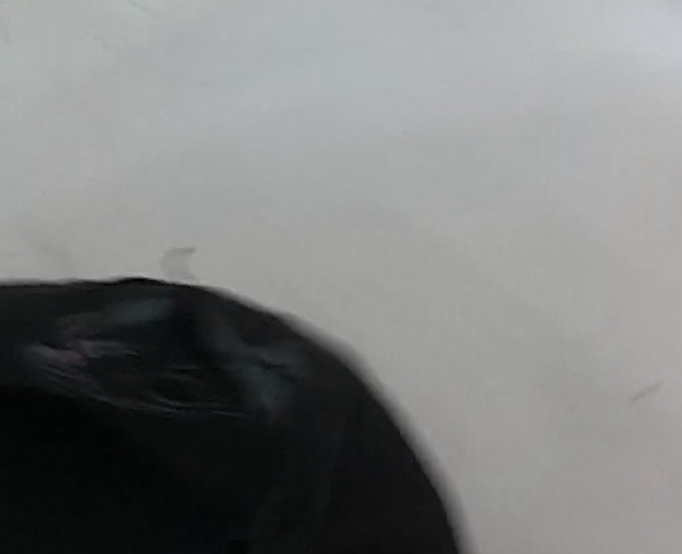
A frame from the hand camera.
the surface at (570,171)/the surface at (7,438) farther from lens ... the surface at (570,171)
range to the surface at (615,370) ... 0.21 metres
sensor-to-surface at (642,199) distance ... 0.27 metres
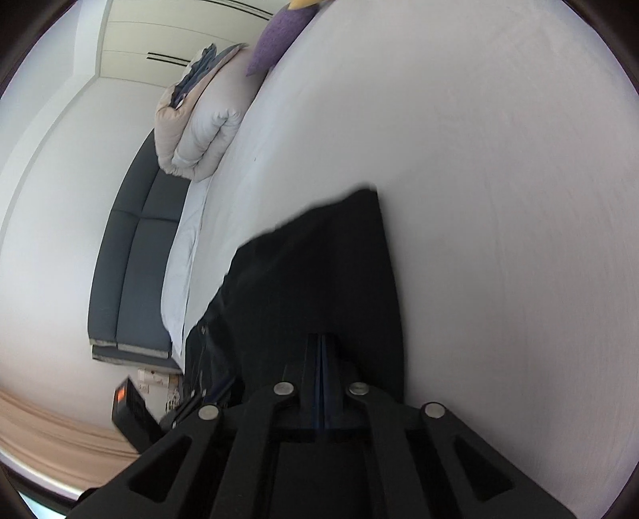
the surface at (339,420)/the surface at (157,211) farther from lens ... the surface at (157,211)
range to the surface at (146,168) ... 1.37 metres
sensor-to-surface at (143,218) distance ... 1.31 metres
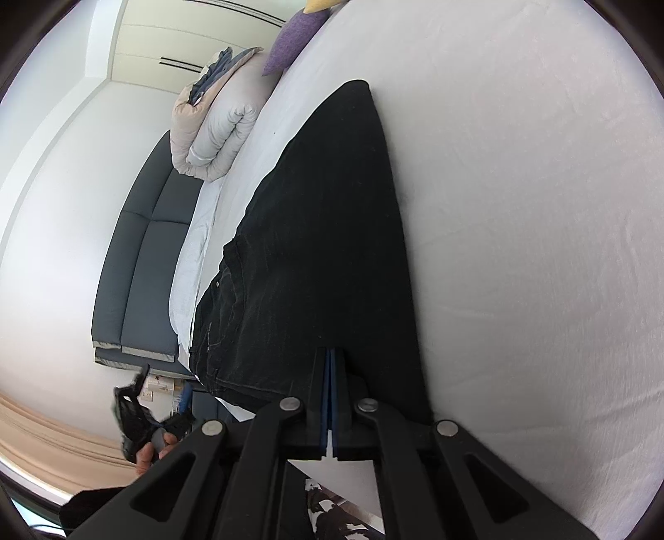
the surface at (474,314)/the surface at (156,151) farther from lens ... the surface at (156,151)
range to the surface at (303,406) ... 0.08 metres
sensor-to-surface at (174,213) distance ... 1.43 metres
